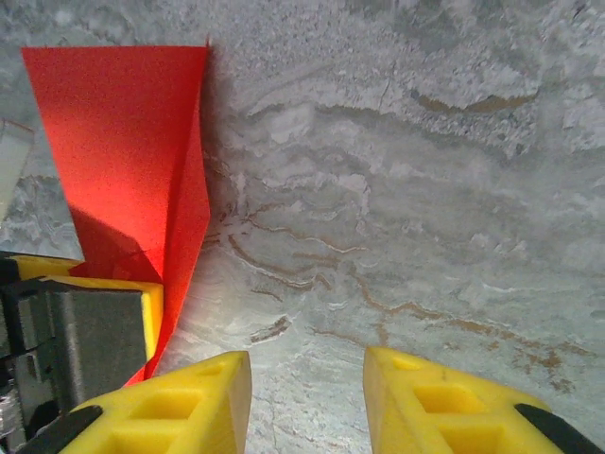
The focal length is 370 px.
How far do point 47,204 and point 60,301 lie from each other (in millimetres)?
205

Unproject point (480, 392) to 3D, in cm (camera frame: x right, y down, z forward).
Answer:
(3.3, 3.0, 6.8)

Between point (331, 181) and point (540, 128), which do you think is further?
point (331, 181)

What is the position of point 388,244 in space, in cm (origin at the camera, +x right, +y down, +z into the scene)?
(3.1, 0.6, 13.6)

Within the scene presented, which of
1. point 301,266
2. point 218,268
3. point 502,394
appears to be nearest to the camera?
point 502,394

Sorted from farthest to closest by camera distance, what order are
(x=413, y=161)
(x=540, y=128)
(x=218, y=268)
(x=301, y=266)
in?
(x=218, y=268), (x=301, y=266), (x=413, y=161), (x=540, y=128)

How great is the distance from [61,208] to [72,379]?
7.36 inches

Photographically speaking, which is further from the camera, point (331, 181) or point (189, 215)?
point (189, 215)

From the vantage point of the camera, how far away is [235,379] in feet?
0.25

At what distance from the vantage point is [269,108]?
6.82 inches

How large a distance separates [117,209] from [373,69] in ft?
0.46

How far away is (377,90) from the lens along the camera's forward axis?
143 mm

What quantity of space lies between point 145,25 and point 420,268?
0.23 metres

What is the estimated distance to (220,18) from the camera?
19.7 centimetres

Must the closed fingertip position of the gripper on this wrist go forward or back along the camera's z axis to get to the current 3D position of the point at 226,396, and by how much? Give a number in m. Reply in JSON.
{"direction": "back", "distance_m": 0.024}

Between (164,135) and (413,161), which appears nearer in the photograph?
(413,161)

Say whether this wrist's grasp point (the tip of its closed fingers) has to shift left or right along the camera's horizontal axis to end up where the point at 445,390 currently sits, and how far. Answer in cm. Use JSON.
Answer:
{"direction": "right", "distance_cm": 2.6}

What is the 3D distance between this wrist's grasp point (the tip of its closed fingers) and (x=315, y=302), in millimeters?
59

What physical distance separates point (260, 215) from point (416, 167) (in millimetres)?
74

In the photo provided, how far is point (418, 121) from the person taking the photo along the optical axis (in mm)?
133

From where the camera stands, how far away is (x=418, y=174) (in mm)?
132

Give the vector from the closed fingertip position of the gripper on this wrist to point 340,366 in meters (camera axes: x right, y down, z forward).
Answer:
(0.013, 0.019, 0.051)

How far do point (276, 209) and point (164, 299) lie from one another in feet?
0.25

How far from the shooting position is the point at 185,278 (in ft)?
0.62

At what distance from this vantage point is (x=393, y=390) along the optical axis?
0.07 m

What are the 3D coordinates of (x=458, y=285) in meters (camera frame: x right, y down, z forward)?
(0.051, 0.019, 0.122)

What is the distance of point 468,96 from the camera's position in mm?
124
